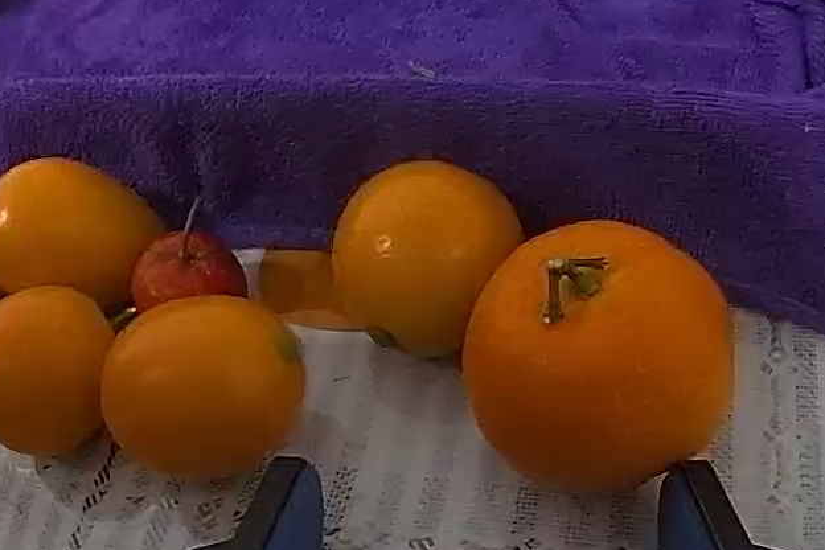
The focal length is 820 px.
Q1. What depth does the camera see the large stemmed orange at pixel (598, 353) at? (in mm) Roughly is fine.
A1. 109 millimetres from the camera.

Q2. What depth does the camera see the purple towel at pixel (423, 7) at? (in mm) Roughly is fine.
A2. 219 millimetres from the camera.

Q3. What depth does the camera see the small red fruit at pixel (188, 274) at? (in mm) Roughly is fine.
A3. 147 millimetres from the camera.

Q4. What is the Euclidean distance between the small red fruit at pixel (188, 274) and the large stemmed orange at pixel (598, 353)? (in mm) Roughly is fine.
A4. Somewhere around 82 millimetres.

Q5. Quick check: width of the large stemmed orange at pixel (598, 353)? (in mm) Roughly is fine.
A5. About 40 millimetres, judging by the image.

